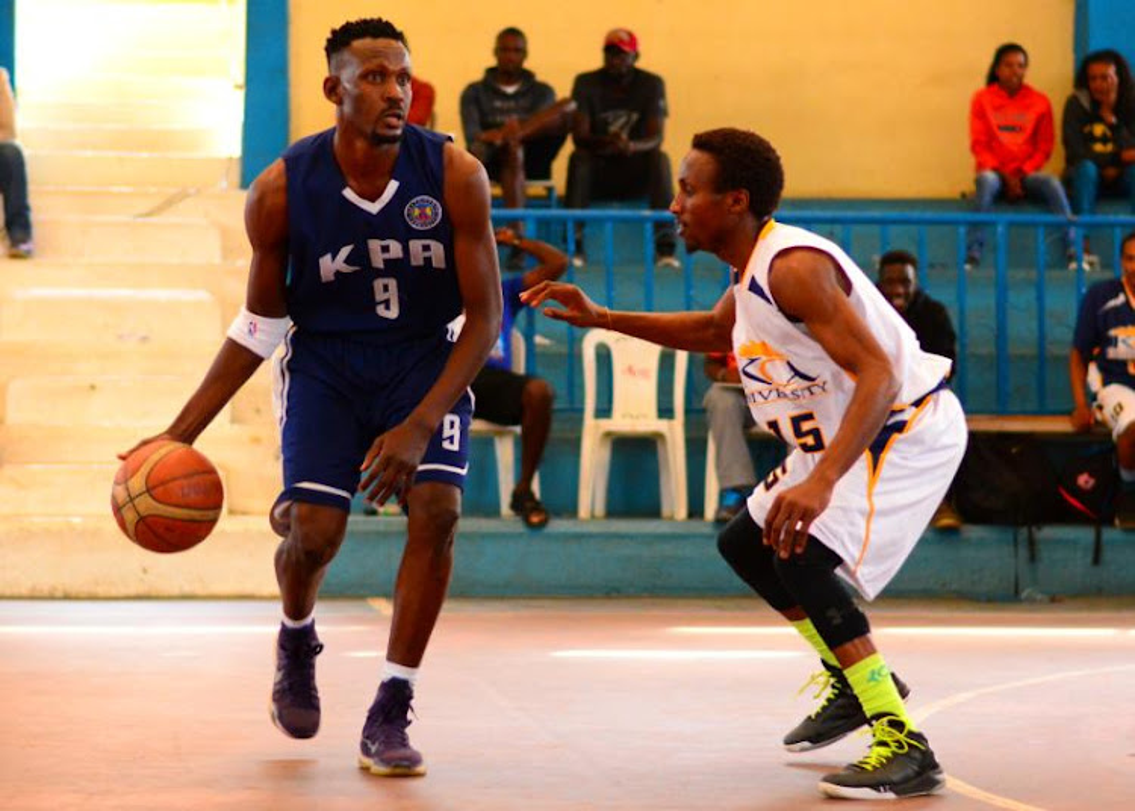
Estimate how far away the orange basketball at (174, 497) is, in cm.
507.4
